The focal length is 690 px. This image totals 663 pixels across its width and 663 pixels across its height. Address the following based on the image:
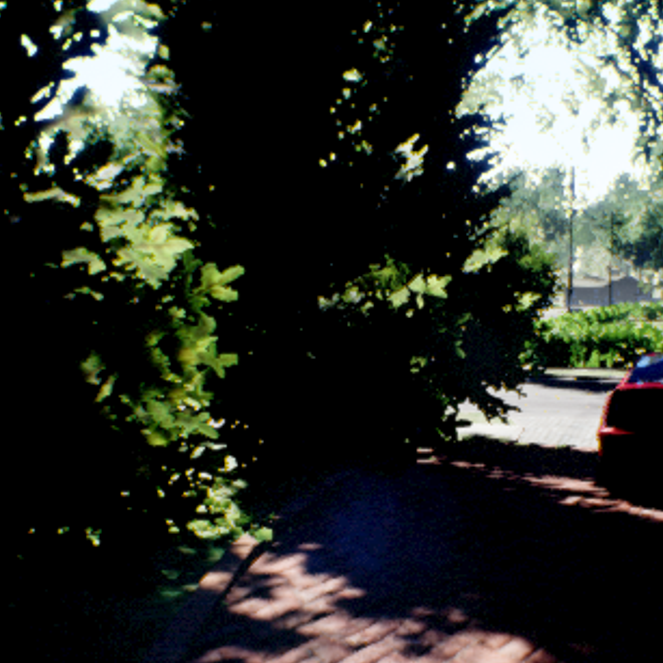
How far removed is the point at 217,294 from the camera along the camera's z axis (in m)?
4.90

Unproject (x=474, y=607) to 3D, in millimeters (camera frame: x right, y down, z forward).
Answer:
(813, 1600, 3710)

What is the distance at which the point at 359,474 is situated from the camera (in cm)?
835

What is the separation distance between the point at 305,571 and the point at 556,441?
38.5ft

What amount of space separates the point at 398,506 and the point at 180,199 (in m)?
4.40

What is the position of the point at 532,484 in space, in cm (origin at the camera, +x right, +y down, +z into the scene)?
(231, 179, 755)

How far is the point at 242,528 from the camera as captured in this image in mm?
5544

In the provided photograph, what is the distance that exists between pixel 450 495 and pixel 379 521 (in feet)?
4.30

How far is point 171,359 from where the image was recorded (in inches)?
194

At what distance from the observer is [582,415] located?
59.0 feet

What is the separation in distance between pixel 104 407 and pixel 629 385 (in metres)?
5.10

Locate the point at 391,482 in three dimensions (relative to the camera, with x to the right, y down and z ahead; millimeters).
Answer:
(707, 1786, 7792)

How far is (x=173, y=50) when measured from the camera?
28.3 ft

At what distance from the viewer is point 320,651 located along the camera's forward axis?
328 cm

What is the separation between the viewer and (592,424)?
16.7 m

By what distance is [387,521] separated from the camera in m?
5.94
